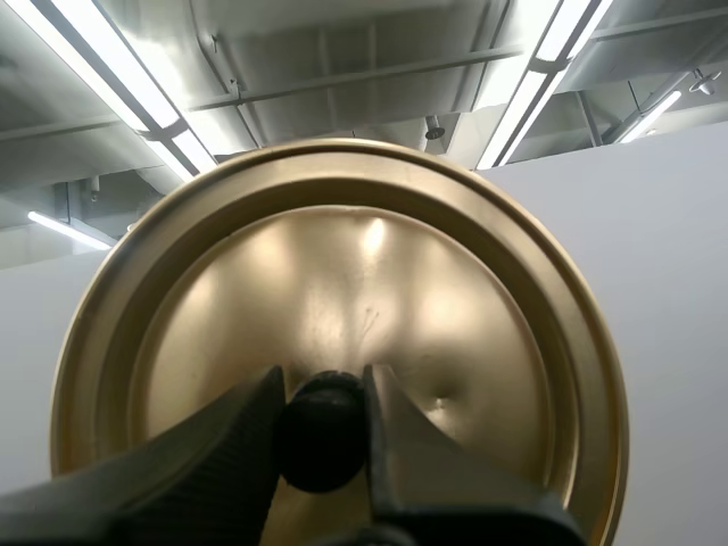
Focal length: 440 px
Q: How distant is point (647,474) from the lid knob at (321,441)? Answer in a sentence.
A: It's about 0.49 metres.
Q: How far apart are point (575,108) and point (683,30) in real space, point to point? Tell me briefly.
A: 1.39 metres
Q: Estimate depth: point (52,150). Tell me briefly.
A: Roughly 2.47 metres.
Q: If I'm looking through this camera, how far away is the lid knob at (321,441)? Tell me briefly.
A: Approximately 0.11 metres.
Q: Point (647,474) is how far from the camera? Answer in a sentence.
A: I'd say 0.46 metres.
Q: Is the gap between the camera and point (669,66) smaller than 2 metres? Yes or no?
A: No.
Q: Give me the range from the camera to point (683,30). Tell me briefly.
A: Estimated at 2.48 metres.
Q: Estimate the camera's range to point (170,175). Answer in a sentence.
A: It's roughly 3.27 metres from the lens.
